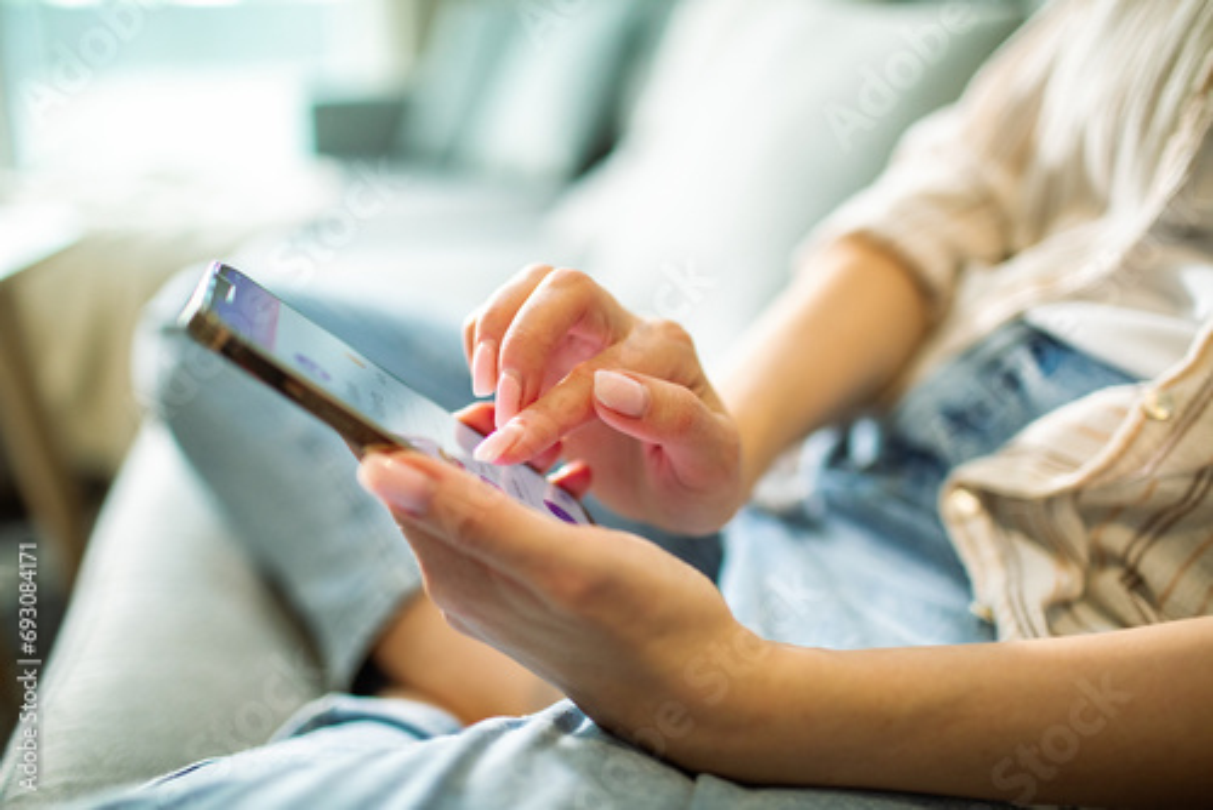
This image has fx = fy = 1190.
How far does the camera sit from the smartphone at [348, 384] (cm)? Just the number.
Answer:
36.1
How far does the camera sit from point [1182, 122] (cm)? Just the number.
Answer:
49.8
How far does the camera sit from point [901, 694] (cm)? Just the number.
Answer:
39.3
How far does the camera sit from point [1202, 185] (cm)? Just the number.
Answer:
50.1
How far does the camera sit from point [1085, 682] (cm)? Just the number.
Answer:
39.3
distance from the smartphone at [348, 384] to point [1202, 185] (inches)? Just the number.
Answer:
14.4
